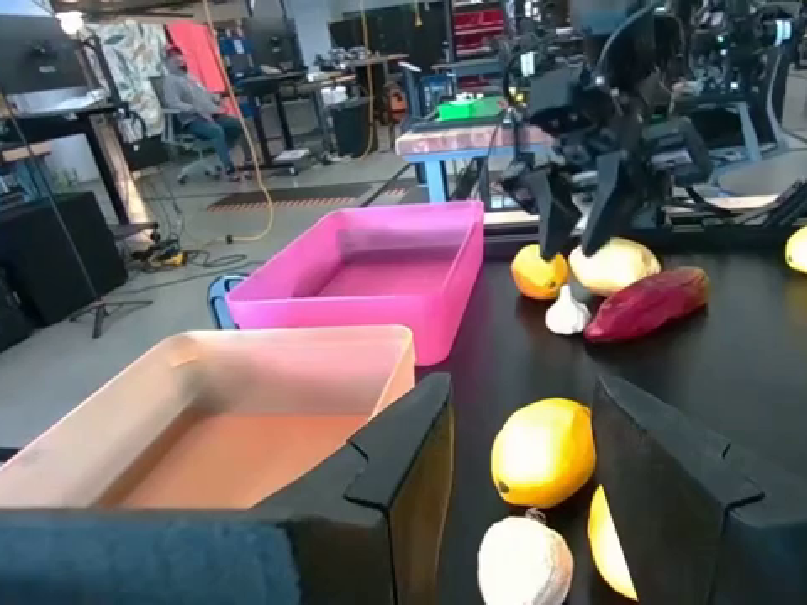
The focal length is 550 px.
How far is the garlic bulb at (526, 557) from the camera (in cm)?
25.1
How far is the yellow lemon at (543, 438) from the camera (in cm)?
28.5
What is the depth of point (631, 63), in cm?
43.6
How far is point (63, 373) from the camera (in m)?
2.332
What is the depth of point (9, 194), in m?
2.971
